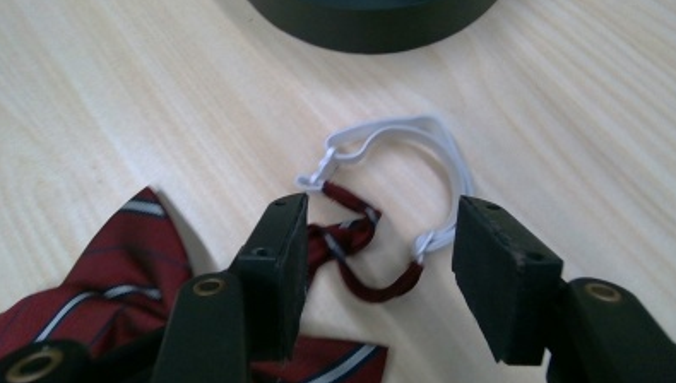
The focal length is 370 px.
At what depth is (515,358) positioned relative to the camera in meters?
0.073

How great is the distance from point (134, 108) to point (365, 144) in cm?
10.8

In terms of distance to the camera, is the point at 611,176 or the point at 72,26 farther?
the point at 72,26

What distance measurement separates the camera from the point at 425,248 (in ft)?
0.486

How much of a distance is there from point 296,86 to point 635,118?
0.495 feet

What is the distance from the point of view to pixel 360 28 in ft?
0.508

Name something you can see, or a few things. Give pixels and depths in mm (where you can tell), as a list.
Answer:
- white strap (464, 175): 157 mm
- bow tie (93, 289)

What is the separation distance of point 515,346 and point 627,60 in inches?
6.40

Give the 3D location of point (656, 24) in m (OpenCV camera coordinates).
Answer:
(0.148, -0.077, 0.170)

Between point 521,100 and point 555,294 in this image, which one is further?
point 521,100

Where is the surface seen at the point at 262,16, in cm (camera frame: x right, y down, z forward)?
(-3.6, -8.5, 18.1)

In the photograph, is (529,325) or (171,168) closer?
(529,325)

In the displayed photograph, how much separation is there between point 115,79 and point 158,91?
0.90 inches

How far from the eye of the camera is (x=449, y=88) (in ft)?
0.550

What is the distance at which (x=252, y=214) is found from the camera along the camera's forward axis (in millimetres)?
158

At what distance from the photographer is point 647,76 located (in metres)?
0.164

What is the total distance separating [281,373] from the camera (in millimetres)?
130

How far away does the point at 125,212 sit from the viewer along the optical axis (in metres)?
0.153
